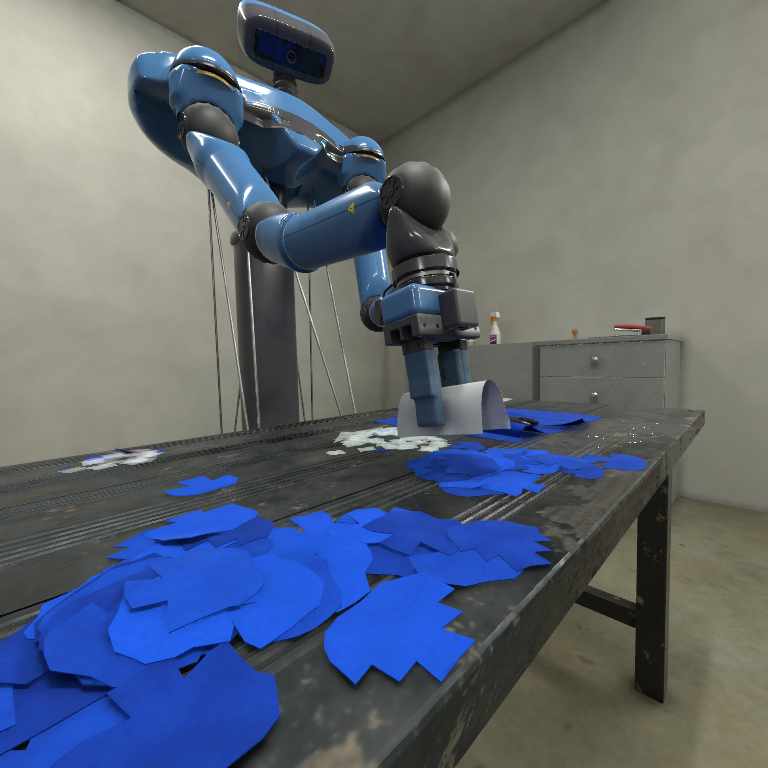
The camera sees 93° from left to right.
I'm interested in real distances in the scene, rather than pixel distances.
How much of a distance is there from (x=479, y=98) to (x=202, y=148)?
2.561 metres

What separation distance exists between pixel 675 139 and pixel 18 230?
10.214 feet

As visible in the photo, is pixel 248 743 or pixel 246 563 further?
pixel 246 563

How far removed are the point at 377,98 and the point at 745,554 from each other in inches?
127.84

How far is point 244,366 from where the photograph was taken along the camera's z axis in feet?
3.369

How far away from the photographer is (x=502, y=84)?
2.374 metres

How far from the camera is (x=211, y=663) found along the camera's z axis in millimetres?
135

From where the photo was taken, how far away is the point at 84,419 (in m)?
1.831

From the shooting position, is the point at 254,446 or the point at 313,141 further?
the point at 313,141

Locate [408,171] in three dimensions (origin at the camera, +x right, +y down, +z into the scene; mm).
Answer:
(24, -206, 353)

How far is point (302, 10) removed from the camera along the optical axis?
1.954m

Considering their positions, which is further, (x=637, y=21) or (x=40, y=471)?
(x=637, y=21)

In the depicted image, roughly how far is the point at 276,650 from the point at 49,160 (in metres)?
2.481

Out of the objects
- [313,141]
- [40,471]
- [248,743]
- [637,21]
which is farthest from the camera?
[637,21]

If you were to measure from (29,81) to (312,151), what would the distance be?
5.941ft

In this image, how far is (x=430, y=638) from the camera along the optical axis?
14.6 cm

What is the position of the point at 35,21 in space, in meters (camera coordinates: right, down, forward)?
(-1.596, -1.660, 1.673)

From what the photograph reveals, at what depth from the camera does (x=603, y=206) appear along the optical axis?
2.010 meters

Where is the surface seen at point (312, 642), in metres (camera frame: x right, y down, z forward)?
(-0.029, 0.104, 0.147)

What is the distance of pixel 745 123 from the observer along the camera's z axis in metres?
1.606

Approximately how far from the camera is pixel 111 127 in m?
1.877

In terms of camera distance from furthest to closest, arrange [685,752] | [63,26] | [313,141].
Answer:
[63,26], [313,141], [685,752]

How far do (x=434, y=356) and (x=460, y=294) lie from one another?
0.062 m
